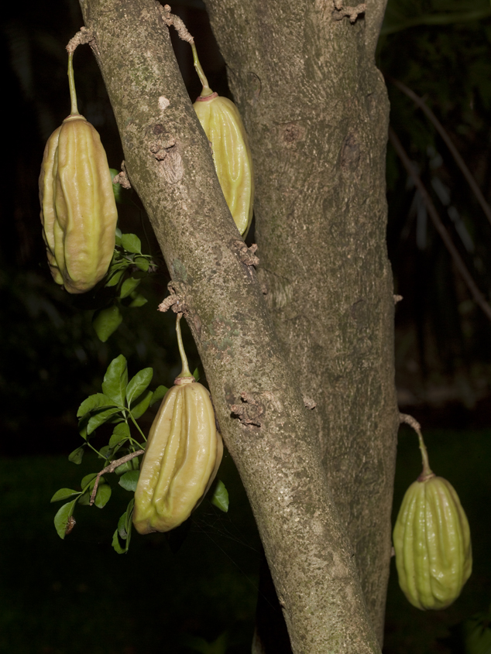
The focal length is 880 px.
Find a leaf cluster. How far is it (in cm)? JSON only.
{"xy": [121, 441], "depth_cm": 74.9}
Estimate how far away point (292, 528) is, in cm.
56.7
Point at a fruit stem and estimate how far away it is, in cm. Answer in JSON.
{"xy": [182, 350], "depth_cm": 62.0}
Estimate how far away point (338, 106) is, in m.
0.705
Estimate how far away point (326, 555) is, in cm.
56.6
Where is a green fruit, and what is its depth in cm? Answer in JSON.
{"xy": [77, 203], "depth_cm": 66.5}
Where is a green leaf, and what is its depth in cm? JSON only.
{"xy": [124, 529], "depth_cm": 71.7}
